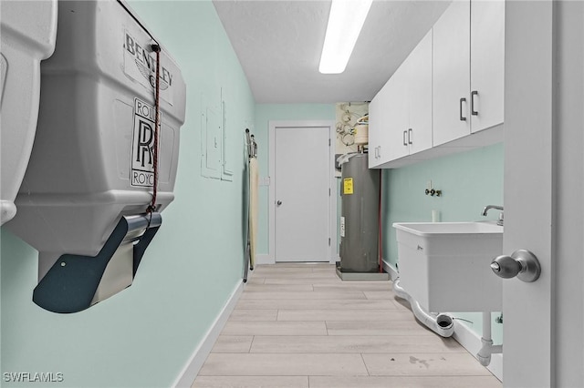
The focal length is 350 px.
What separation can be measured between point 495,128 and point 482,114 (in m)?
0.08

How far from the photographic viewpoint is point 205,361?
205 cm

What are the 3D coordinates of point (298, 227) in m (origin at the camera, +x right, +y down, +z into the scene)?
(0.10, 0.47, 4.95)

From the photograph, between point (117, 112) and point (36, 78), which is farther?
point (117, 112)

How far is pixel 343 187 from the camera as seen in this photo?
4.14 meters

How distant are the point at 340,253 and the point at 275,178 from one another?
4.73ft

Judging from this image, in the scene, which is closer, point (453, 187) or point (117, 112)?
point (117, 112)

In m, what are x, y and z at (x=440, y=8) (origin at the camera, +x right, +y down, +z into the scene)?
(1.02, -1.28, 2.43)

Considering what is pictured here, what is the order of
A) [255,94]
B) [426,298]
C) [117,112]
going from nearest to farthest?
[117,112] < [426,298] < [255,94]

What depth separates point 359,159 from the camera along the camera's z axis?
13.2 ft

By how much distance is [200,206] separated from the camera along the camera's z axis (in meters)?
2.01

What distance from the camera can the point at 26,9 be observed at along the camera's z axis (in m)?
0.45

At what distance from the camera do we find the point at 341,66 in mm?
3271

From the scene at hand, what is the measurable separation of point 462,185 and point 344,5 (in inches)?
54.9

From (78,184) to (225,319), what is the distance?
2.25 meters

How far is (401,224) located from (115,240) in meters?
1.55

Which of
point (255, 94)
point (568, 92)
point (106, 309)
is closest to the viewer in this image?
point (568, 92)

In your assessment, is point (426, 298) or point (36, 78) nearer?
point (36, 78)

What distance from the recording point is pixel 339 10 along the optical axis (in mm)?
2180

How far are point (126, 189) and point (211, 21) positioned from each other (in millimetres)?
1959

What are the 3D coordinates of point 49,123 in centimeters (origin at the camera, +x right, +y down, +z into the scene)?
(-42, -12, 61)

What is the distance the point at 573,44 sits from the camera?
1.85ft

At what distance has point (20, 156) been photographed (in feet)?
1.54
